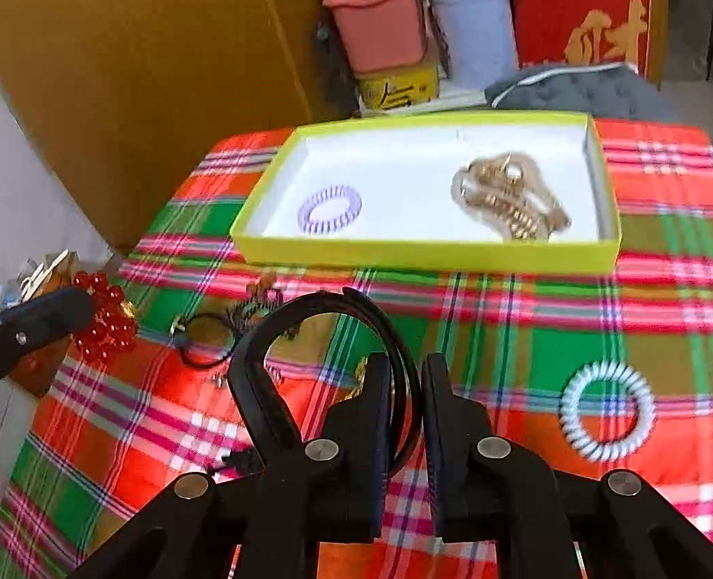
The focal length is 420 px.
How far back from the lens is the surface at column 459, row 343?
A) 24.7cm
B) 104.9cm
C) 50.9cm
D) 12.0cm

A

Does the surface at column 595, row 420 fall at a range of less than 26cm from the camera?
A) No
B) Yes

B

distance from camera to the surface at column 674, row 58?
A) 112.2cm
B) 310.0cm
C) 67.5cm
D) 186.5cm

A

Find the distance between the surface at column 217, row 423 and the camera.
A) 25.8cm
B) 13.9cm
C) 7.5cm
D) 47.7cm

A

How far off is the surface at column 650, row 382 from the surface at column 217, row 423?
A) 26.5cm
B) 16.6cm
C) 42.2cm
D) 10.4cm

A

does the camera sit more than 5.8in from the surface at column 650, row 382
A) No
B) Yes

B

